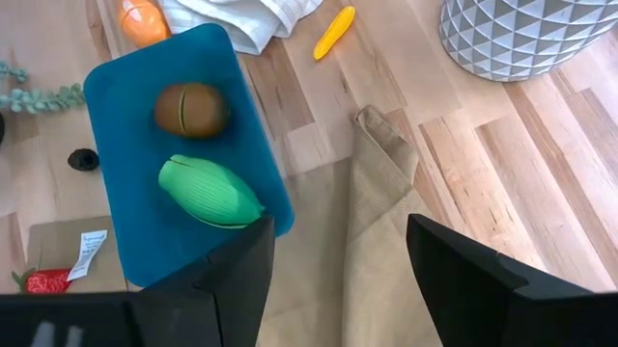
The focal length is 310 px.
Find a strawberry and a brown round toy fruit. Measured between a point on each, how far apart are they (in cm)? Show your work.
Strawberry: at (43, 280), depth ≈ 26.7 cm
Brown round toy fruit: at (191, 111), depth ≈ 26.0 cm
Difference in the image plane ≈ 19.5 cm
Depth difference = 26.7 − 26.0 = 0.7 cm
Distance = √(difference in the image plane² + depth difference²) = √(19.5² + 0.7²) = 19.5 cm
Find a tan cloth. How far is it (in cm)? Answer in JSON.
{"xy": [346, 302], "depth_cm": 25.4}
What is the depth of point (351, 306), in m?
0.25
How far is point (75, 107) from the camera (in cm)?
32.1
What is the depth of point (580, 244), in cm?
26.7
